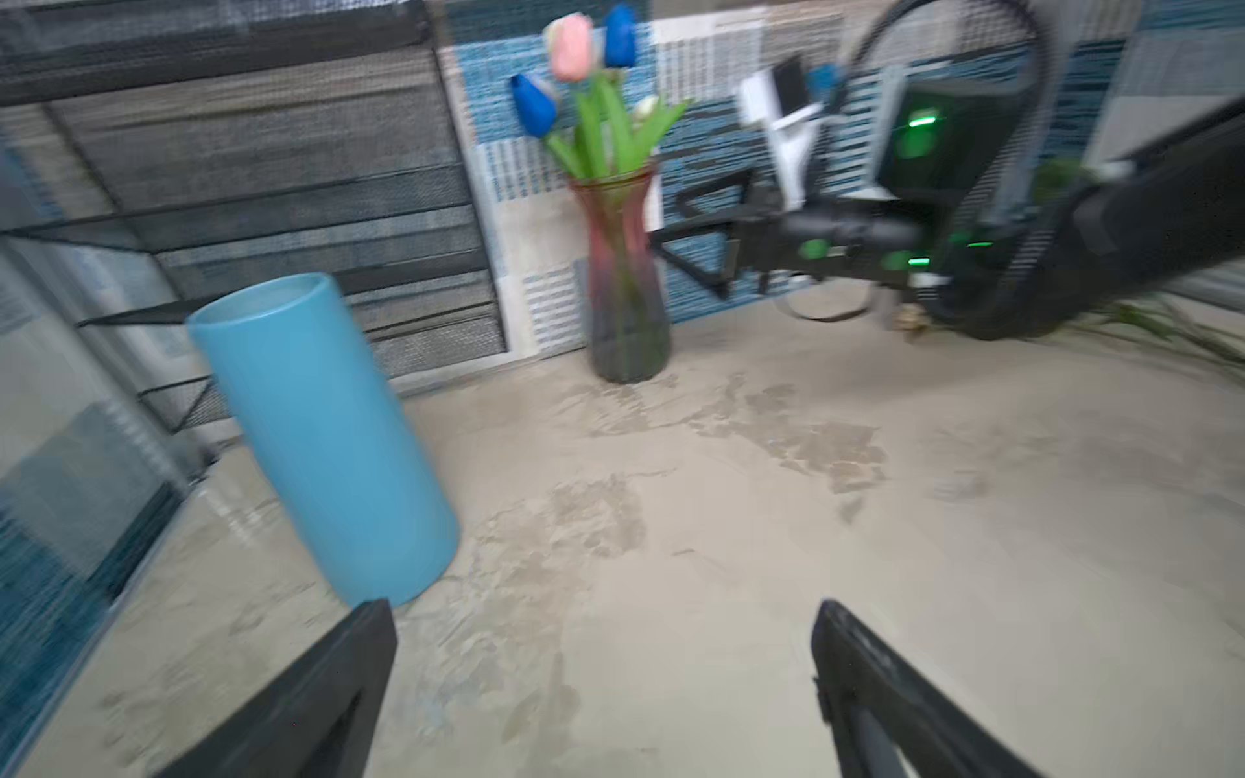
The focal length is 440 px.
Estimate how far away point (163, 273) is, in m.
0.45
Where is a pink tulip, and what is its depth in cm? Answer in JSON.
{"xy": [568, 36], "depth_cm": 35.0}
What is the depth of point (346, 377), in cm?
25.6
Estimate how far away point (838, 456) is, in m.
0.38
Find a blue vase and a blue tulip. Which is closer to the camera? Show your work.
Blue vase: at (305, 387), depth ~ 24.0 cm
Blue tulip: at (533, 104), depth ~ 35.6 cm
Compare the depths: 24.0 < 35.6
Answer: blue vase
